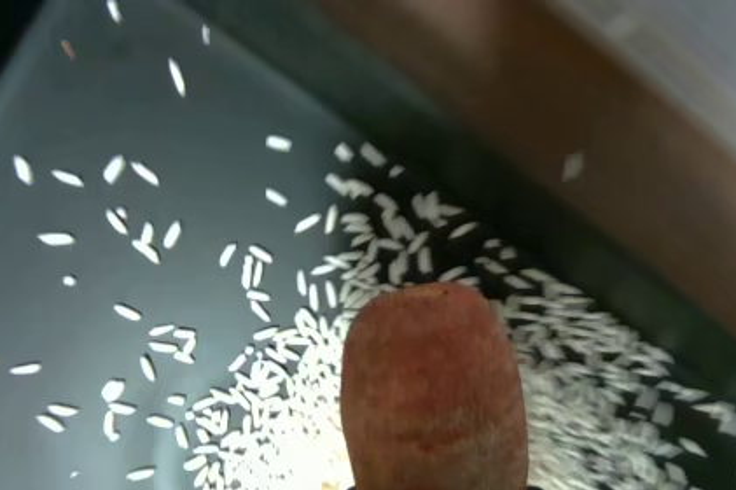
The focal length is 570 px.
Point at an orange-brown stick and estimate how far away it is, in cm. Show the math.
Location: (430, 392)
Opposite edges: (354, 468), (524, 449)
Span in pixels = sqrt((524 - 354)**2 + (468 - 449)**2) = 171 px
Actual span ~ 2.5 cm
Distance = focal length * actual span / span in pixels = 570 * 2.5 / 171 = 8.3 cm
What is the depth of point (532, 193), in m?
0.156
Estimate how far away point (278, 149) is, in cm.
14.3
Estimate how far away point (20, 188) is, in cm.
13.8
